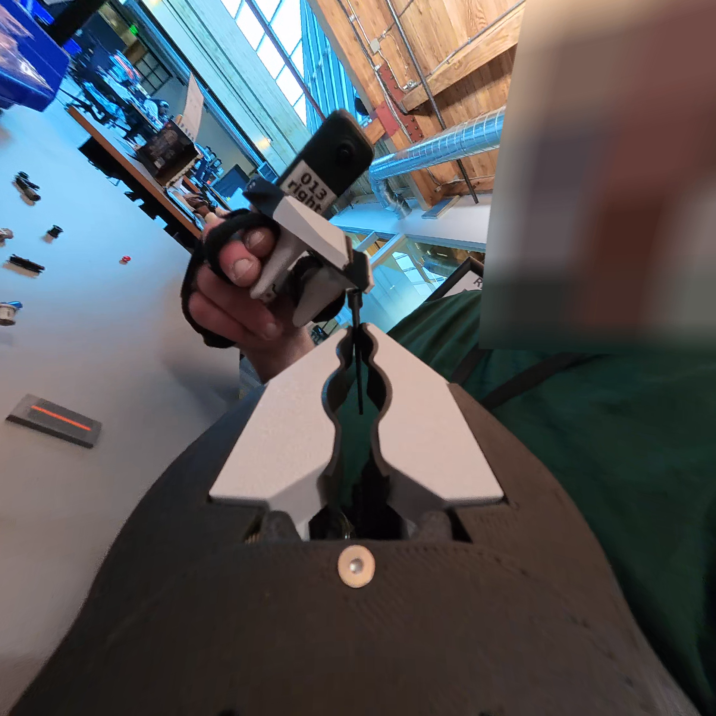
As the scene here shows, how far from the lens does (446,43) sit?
2954 millimetres

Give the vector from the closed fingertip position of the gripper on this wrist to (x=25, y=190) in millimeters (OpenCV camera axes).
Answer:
(-295, -133, 115)

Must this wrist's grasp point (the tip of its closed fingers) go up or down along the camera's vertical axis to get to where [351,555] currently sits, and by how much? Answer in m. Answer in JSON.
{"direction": "down", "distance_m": 0.049}

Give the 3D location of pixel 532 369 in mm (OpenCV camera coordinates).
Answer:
(154, 10, 265)

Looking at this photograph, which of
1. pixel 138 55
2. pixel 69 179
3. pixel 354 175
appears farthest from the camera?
pixel 138 55

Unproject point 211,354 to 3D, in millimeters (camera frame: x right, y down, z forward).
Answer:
(-164, -4, 335)

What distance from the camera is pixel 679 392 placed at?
20.7cm

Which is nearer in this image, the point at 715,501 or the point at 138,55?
the point at 715,501

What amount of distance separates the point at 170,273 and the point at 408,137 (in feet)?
14.724

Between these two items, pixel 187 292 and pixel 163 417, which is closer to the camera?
pixel 163 417

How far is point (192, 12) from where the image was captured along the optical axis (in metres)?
4.785

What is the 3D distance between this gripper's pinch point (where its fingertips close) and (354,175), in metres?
0.163

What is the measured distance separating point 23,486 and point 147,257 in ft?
1.197

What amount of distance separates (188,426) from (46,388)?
0.264 ft

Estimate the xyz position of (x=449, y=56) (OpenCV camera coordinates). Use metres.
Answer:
(0.907, -2.973, 2.966)

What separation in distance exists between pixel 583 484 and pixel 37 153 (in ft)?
2.095

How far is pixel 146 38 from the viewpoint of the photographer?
4.900 metres

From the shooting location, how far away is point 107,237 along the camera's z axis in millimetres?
341

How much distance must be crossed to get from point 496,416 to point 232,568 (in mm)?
255

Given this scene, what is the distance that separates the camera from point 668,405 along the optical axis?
20.6 cm

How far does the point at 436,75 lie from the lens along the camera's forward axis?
296.8 centimetres

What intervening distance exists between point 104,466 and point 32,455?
27 millimetres

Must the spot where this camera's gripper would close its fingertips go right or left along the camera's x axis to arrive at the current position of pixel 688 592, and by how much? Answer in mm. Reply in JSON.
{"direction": "right", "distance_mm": 170}

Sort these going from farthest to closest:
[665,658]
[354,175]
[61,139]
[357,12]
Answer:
[357,12] > [61,139] > [354,175] > [665,658]

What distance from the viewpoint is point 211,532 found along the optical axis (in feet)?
0.188

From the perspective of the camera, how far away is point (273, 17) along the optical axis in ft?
16.289

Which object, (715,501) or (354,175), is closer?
(715,501)
